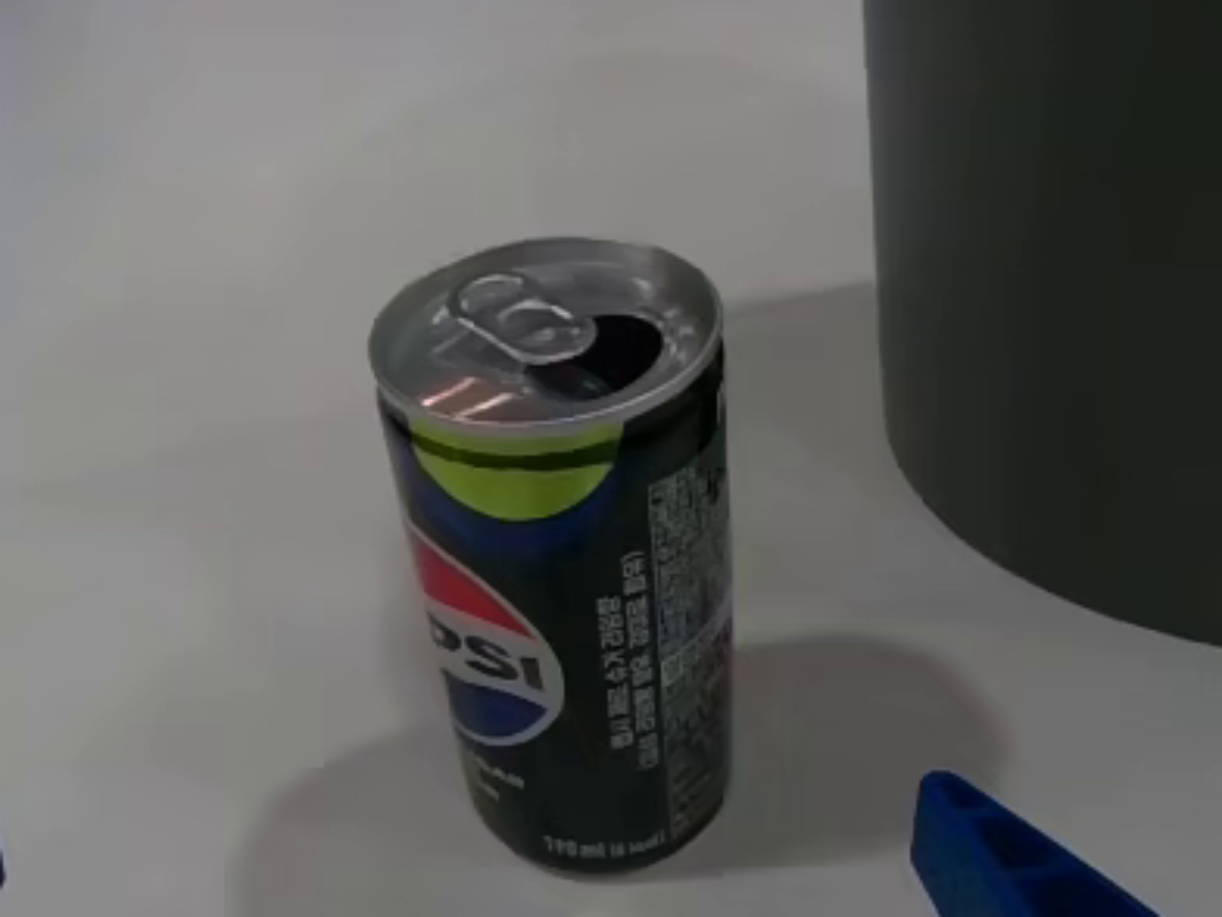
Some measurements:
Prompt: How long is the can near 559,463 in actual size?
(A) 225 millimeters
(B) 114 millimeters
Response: B

